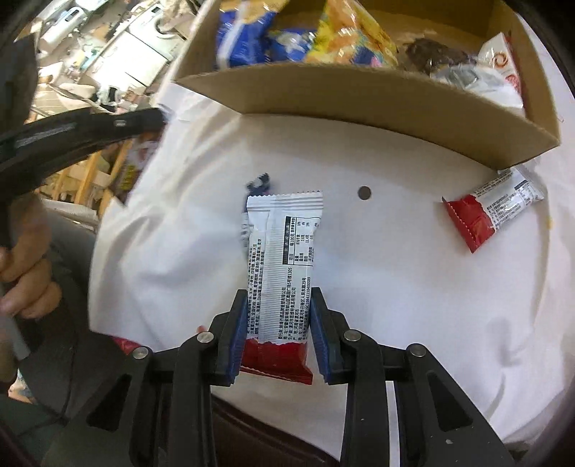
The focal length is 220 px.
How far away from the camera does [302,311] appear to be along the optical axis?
106mm

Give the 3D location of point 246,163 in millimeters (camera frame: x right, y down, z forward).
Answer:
(-29, -69, 195)

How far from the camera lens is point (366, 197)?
14.6cm

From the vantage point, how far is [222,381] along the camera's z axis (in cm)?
6.4

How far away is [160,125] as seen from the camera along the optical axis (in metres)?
0.119

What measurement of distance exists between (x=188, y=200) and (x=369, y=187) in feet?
0.581

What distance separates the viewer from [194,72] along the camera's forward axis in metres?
0.136

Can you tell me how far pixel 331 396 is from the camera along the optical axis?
12.3 centimetres

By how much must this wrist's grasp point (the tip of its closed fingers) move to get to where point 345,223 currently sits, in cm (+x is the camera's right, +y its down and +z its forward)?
(4.5, -4.8, 2.0)

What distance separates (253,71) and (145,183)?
228 millimetres

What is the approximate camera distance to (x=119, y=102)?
4.520 feet

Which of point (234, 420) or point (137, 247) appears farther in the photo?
point (137, 247)

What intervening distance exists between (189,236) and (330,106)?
0.173 m

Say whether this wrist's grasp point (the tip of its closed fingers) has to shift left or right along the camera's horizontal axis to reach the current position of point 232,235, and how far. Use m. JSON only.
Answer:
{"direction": "left", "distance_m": 0.040}

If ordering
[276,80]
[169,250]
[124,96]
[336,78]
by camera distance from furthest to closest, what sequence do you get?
[124,96] → [169,250] → [276,80] → [336,78]

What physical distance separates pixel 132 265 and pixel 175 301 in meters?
0.076

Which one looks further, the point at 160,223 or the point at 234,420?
the point at 160,223

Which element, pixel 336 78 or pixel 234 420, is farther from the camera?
pixel 234 420

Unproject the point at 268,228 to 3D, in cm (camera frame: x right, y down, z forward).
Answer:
(-0.5, -0.6, 11.9)

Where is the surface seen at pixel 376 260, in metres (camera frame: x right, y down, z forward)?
(0.064, 0.014, 0.135)

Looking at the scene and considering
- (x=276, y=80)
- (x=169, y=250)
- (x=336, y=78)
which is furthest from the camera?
(x=169, y=250)

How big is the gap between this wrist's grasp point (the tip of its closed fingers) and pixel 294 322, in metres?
0.025

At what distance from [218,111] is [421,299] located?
0.915ft

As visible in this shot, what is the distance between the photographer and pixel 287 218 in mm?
118

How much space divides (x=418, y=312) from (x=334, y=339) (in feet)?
0.248

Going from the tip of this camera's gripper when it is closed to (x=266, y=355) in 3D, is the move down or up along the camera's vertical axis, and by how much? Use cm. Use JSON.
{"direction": "down", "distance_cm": 2.4}

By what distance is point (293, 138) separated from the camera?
0.179m
